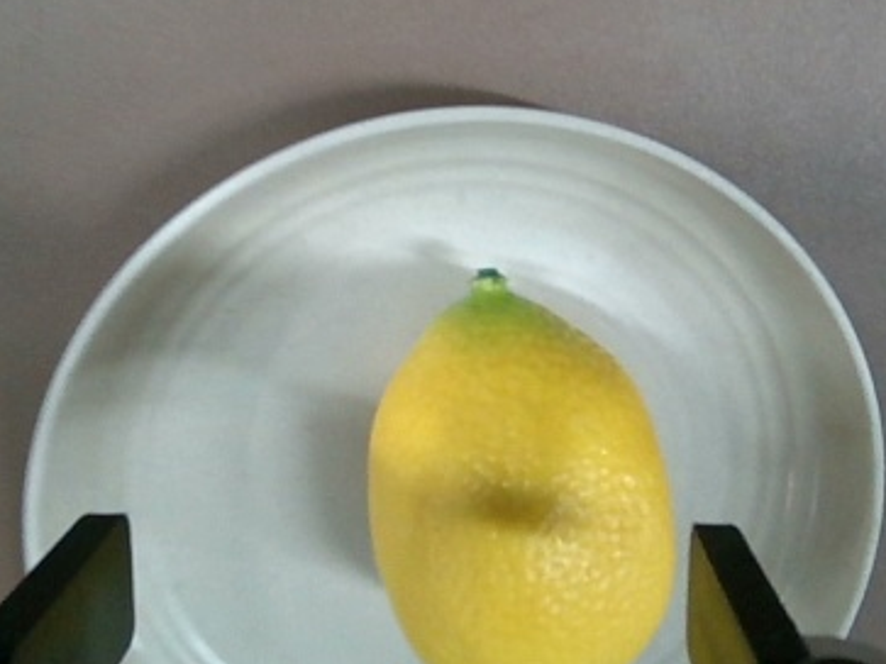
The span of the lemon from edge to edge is 7.0 cm.
